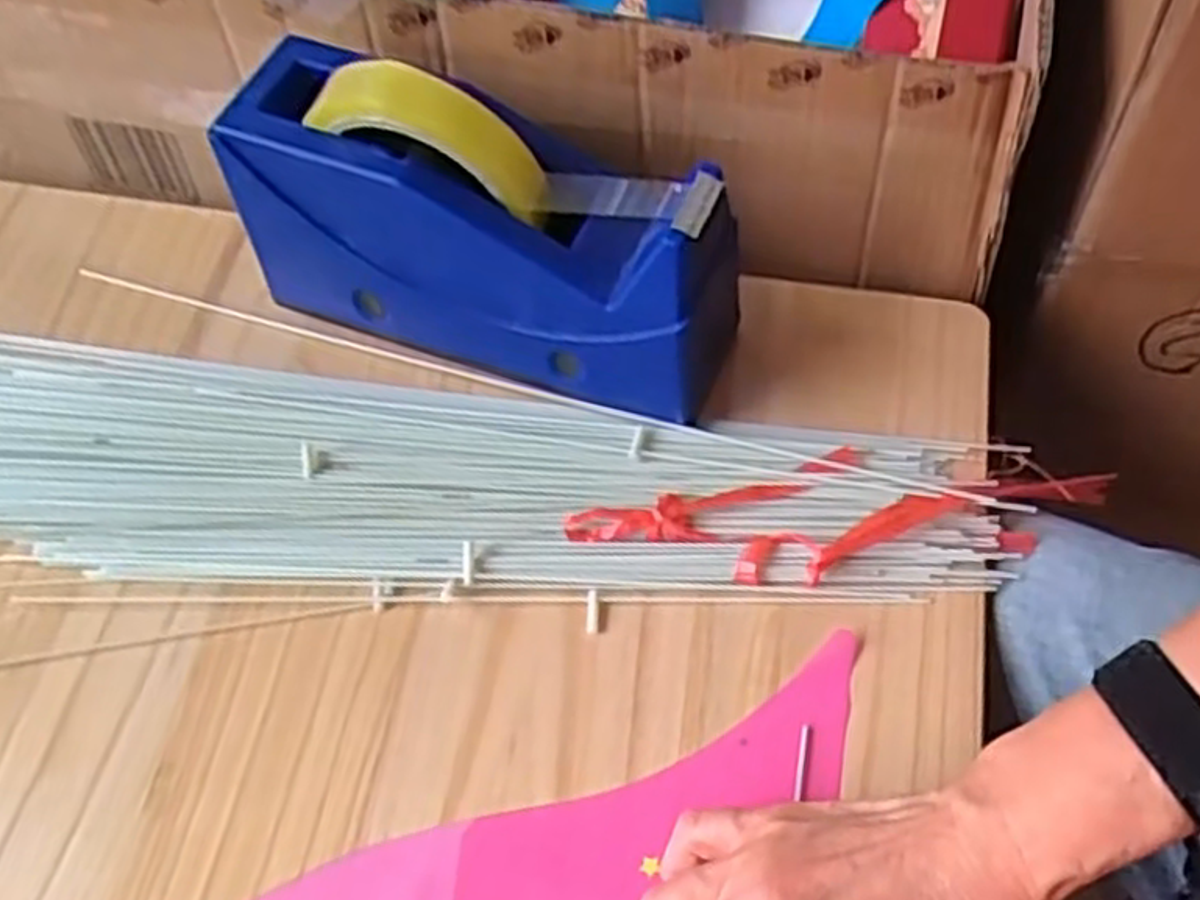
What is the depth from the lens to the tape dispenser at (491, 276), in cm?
44.5
